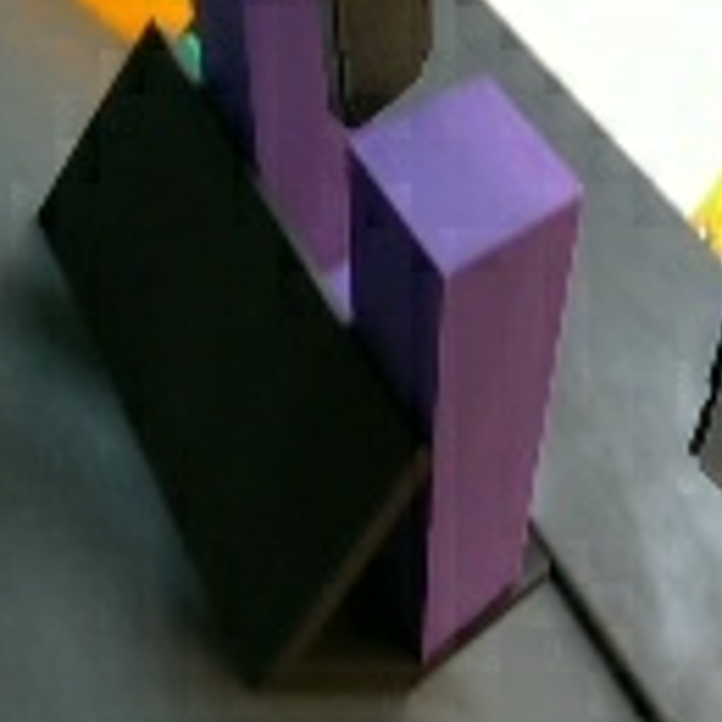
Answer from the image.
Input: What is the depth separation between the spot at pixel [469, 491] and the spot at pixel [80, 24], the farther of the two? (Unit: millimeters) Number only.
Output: 208
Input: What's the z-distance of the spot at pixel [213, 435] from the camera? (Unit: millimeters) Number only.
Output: 187
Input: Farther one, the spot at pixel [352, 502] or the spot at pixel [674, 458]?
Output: spot at pixel [674, 458]
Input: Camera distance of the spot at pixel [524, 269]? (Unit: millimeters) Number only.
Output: 149
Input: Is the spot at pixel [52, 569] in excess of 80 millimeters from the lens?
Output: yes
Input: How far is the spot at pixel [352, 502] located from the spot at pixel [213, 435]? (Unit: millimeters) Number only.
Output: 38
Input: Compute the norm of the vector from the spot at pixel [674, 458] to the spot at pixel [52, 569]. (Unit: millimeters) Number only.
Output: 333
